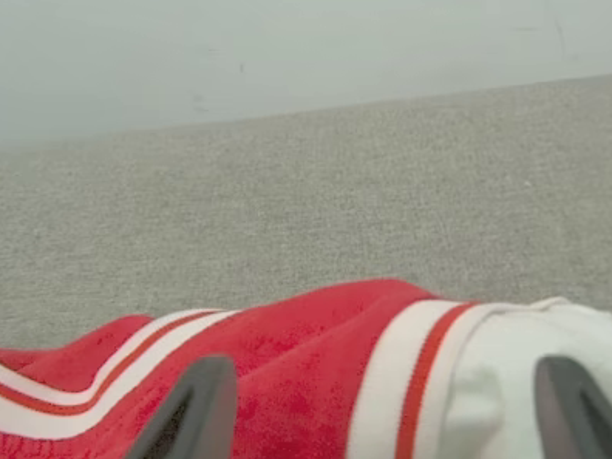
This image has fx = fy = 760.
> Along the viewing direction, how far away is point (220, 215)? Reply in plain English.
The estimated depth of point (220, 215) from the camera is 32.7 centimetres.
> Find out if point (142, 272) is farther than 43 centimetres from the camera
no
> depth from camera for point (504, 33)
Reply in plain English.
Point (504, 33) is at a depth of 55.7 centimetres.
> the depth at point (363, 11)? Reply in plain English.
The depth of point (363, 11) is 55.6 centimetres.
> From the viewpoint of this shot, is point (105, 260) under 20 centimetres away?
no
